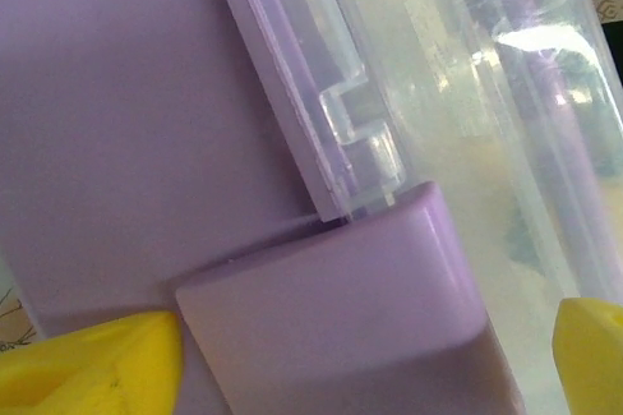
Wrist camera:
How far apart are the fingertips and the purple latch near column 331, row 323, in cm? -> 1.2
